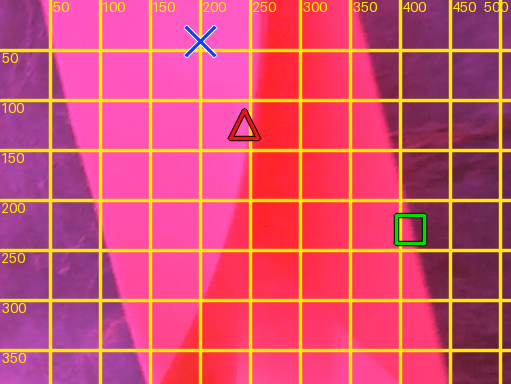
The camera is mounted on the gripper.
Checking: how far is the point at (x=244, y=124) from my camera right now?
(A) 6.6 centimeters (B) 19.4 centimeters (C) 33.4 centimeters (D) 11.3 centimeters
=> D
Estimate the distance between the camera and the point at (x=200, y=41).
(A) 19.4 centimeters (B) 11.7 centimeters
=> B
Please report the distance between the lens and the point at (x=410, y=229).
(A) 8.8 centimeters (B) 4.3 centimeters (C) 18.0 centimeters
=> A
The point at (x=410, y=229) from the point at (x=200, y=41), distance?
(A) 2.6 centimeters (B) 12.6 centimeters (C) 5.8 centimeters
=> C
